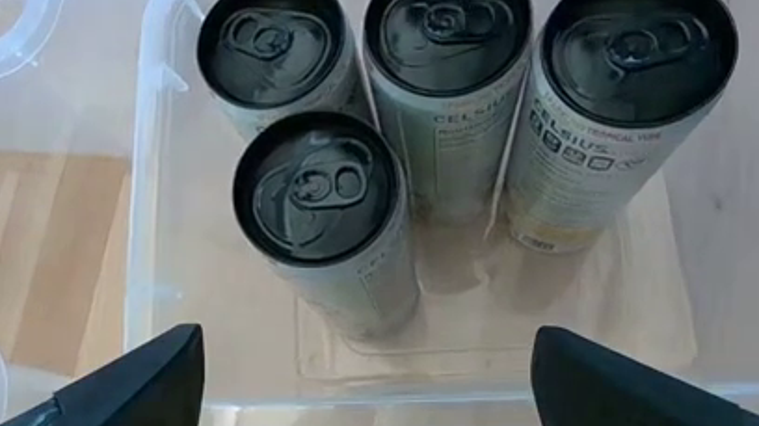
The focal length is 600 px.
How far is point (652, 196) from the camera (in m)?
0.330
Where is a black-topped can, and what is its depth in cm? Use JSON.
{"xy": [320, 181], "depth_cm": 19.5}
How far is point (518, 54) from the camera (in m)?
0.194
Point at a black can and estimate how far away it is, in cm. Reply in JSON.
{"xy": [276, 53], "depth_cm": 21.5}
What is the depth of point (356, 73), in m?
0.219
